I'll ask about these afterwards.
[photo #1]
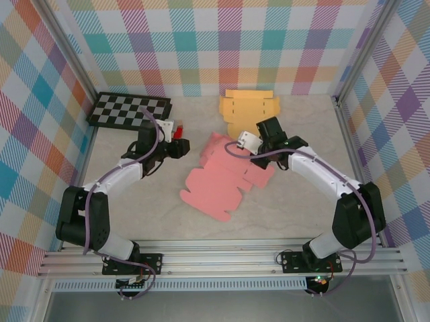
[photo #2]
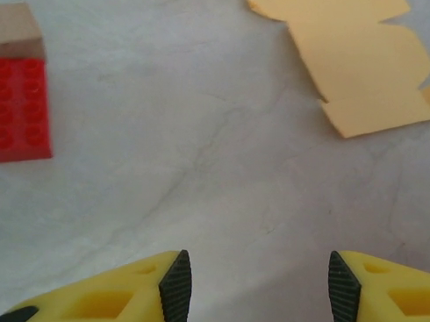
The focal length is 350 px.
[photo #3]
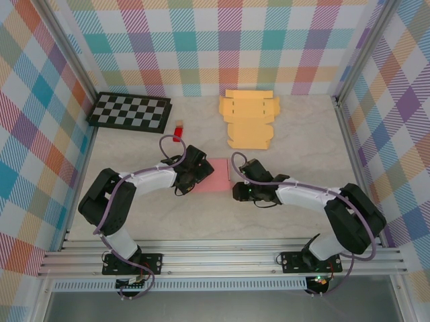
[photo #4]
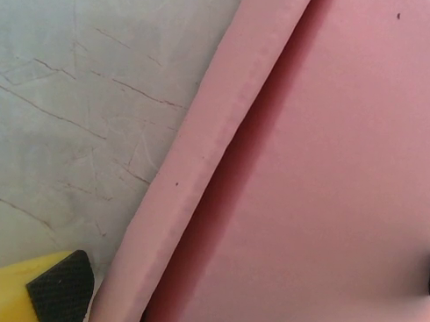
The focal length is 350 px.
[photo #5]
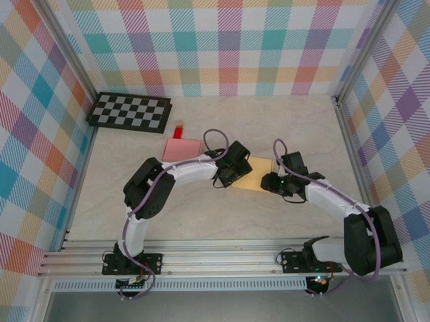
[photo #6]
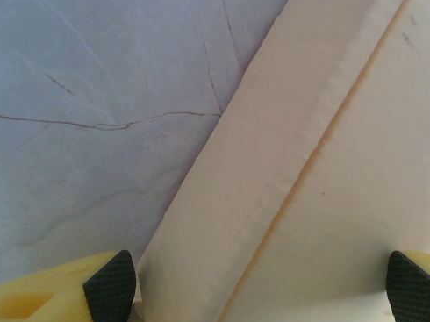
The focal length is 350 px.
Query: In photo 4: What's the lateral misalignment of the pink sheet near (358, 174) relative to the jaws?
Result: 24 millimetres to the right.
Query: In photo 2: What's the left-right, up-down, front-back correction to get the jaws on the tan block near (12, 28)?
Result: 154 millimetres to the left / 41 millimetres up / 156 millimetres forward.
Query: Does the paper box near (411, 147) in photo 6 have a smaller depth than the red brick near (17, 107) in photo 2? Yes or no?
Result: Yes.
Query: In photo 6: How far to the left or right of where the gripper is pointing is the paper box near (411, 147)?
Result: 37 millimetres to the right.
